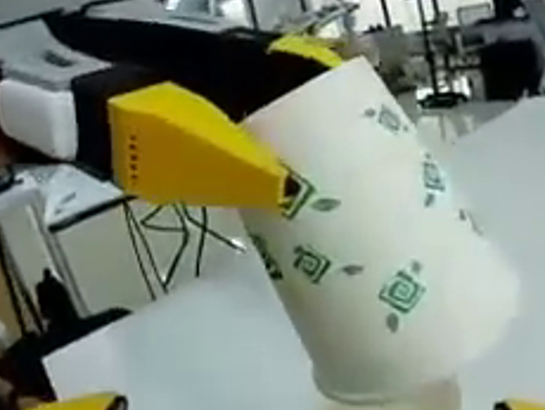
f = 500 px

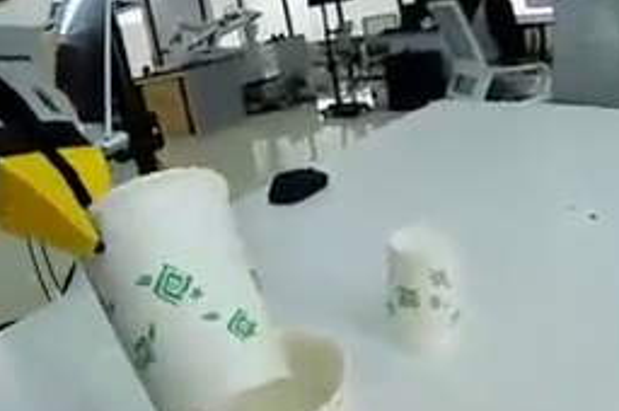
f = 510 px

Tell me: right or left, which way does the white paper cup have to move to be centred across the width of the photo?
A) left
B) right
B)
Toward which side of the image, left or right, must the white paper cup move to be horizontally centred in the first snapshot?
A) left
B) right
A)
